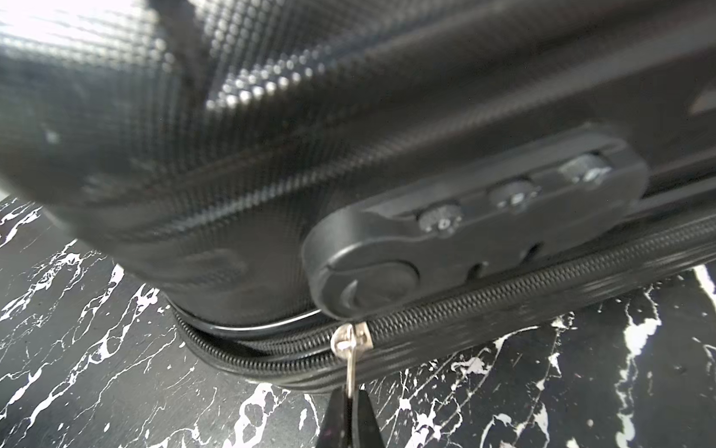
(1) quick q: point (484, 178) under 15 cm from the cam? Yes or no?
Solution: Yes.
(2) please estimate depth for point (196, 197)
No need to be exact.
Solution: I'd estimate 6 cm.
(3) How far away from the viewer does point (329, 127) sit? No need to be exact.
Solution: Close to 6 cm.
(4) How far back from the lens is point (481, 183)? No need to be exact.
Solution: Somewhere near 7 cm.
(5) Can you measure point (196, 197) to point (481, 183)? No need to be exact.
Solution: ~6 cm
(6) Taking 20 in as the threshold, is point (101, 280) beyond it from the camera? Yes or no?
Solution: No.
